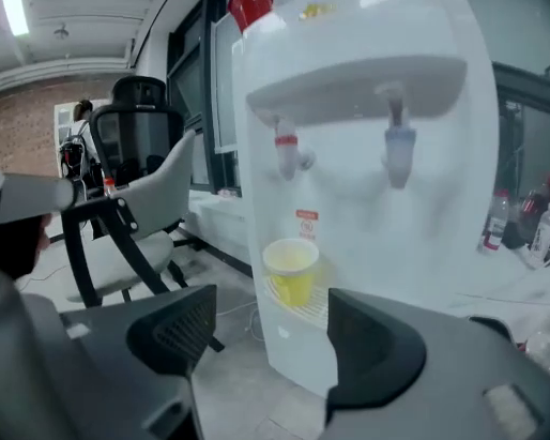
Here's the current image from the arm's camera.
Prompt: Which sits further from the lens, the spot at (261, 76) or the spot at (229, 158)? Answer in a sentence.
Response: The spot at (229, 158) is the farther one.

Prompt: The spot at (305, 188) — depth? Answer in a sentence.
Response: The camera is 0.211 metres from the spot at (305, 188).

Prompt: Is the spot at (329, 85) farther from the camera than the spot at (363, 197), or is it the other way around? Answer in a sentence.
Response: The spot at (363, 197) is further away.

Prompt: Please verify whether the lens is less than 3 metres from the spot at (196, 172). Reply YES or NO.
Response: YES

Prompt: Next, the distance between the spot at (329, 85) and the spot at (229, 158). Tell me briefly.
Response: Approximately 1.324 metres.

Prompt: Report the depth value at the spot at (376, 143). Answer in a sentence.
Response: It's roughly 0.143 metres from the lens.

